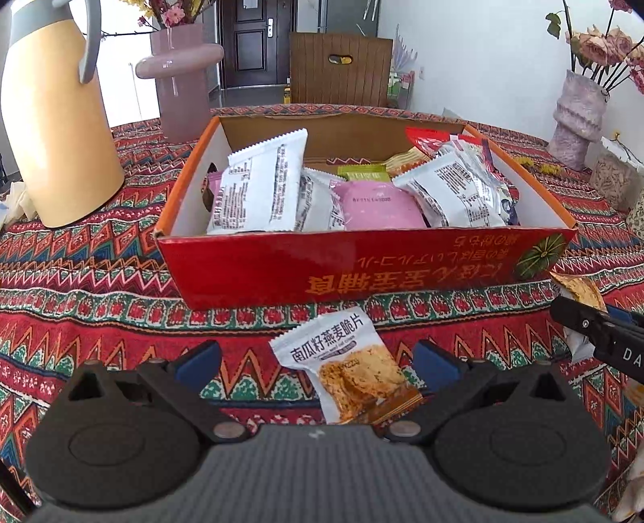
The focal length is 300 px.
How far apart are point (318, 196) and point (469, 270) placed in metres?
0.122

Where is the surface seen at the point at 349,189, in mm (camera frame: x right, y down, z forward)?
(26, -66, 245)

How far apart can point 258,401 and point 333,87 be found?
115.5 cm

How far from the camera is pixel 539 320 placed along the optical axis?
8.01 inches

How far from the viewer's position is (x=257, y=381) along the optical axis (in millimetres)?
169

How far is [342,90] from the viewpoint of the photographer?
40.16 inches

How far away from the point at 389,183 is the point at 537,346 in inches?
7.30

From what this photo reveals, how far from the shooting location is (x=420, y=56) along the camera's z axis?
149.5cm

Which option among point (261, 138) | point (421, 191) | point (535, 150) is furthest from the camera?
point (535, 150)

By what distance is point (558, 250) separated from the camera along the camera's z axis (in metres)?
0.202

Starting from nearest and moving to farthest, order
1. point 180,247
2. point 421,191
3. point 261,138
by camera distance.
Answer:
point 180,247, point 421,191, point 261,138

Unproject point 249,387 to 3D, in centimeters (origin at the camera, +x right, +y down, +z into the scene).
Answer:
(-4.1, 7.1, 16.6)

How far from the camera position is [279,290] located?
0.194m

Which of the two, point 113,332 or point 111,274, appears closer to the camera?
point 113,332

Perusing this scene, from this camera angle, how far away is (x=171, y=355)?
176 mm

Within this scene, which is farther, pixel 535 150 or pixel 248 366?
pixel 535 150

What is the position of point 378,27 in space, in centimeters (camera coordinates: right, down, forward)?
(57.8, -230.7, 216.0)

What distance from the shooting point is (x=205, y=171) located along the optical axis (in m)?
0.241

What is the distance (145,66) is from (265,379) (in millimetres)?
464

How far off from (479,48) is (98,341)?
1566mm

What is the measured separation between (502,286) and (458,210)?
0.312 ft

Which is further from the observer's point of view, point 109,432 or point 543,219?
point 543,219

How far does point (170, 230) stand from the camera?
0.162 meters
